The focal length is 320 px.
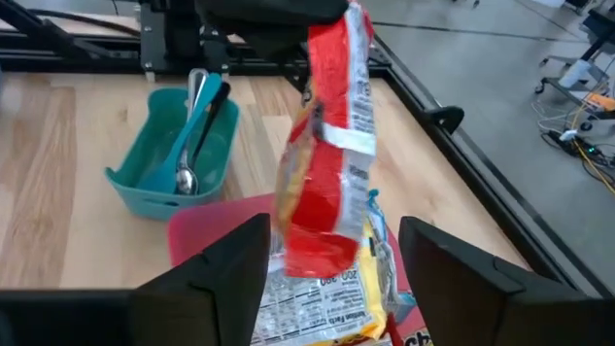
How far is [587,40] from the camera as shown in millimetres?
4153

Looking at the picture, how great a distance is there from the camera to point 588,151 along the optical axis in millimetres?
2443

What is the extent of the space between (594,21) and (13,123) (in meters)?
4.162

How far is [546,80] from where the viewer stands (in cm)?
302.3

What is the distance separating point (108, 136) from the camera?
0.376 meters

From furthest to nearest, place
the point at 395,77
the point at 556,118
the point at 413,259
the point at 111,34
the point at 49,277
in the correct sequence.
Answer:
the point at 556,118 → the point at 395,77 → the point at 111,34 → the point at 49,277 → the point at 413,259

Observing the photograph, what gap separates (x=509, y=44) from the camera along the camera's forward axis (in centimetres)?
381.5

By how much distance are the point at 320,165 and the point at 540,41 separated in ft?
17.437

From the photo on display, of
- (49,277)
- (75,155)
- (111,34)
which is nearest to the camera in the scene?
(49,277)

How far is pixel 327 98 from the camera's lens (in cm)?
11.4

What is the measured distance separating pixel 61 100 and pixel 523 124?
3.005m

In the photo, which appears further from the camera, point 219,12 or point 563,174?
point 563,174

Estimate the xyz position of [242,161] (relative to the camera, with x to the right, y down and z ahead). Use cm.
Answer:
(-8.2, -1.4, 39.9)

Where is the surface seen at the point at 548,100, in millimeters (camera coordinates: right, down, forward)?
(2285, -687, 2991)

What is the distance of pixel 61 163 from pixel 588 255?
7.621 feet

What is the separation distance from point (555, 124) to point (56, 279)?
3339mm

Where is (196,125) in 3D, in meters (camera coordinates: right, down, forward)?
(-0.125, -0.053, 0.356)

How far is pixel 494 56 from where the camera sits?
343.9 centimetres

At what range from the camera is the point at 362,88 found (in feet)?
0.386

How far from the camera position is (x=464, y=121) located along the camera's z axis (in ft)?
7.835

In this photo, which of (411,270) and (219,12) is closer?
(411,270)

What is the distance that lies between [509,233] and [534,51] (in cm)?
447.0

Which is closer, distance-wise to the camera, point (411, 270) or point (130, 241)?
point (411, 270)
